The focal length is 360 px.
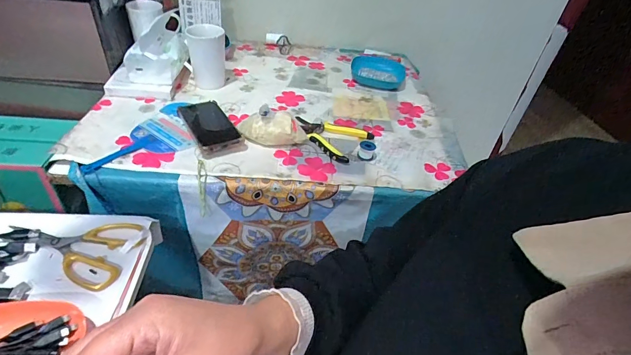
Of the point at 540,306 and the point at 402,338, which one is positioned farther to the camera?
the point at 402,338

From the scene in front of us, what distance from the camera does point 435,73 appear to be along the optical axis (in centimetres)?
152.9

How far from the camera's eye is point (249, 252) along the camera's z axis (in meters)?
0.702

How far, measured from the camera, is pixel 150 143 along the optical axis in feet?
2.068

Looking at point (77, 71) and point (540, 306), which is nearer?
point (540, 306)

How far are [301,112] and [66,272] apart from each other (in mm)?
495

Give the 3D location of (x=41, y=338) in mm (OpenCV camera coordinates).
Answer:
(-278, 163, 367)

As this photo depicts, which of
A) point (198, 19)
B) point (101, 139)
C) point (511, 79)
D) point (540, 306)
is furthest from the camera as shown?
point (511, 79)

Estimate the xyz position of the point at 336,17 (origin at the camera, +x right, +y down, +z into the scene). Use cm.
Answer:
(6.5, -49.8, 112.8)

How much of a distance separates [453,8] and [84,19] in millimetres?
1028

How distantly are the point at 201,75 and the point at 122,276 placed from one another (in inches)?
19.14

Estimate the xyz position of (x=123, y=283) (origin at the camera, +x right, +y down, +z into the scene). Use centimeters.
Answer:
(-24.6, 13.6, 46.2)

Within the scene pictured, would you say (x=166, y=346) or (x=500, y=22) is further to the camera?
(x=500, y=22)

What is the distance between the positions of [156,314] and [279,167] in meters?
0.419

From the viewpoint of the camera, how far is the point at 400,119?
797 millimetres

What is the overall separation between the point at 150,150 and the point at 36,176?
0.254m

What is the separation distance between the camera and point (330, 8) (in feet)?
3.508

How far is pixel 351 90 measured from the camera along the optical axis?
878 millimetres

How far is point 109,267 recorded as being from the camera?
1.521 feet

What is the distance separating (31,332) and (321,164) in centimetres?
44.5

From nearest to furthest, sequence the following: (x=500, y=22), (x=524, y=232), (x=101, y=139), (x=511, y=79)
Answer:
(x=524, y=232) → (x=101, y=139) → (x=500, y=22) → (x=511, y=79)

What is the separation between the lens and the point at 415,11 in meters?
1.104

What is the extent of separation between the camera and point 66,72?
749 millimetres
